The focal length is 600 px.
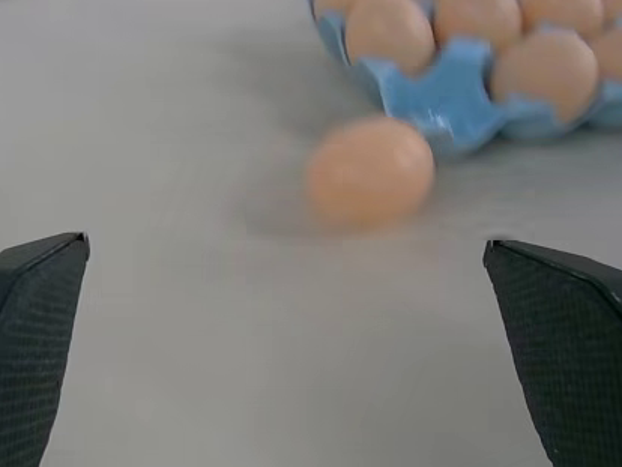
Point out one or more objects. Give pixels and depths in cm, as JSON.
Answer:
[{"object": "loose egg", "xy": [368, 171], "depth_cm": 19.6}]

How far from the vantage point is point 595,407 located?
76 millimetres

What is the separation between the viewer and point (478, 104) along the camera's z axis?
252 mm

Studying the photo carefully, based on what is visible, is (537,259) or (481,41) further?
(481,41)

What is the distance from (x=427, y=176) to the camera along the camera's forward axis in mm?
206

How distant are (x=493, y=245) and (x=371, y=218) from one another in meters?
0.093

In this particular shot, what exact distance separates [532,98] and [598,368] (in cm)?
20.0

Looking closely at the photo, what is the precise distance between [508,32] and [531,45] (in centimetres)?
1.3

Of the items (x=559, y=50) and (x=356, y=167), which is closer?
(x=356, y=167)

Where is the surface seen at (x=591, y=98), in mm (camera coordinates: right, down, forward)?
(116, -57, 258)

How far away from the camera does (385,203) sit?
0.641 ft

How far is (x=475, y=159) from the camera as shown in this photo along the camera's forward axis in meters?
0.261

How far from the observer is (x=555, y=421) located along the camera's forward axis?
0.278 feet

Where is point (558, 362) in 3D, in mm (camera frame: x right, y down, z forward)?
(33, 18, 84)

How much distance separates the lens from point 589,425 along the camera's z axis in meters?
0.077

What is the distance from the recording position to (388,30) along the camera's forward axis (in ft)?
0.847

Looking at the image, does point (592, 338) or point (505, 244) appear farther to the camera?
point (505, 244)

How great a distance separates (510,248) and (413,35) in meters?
0.179
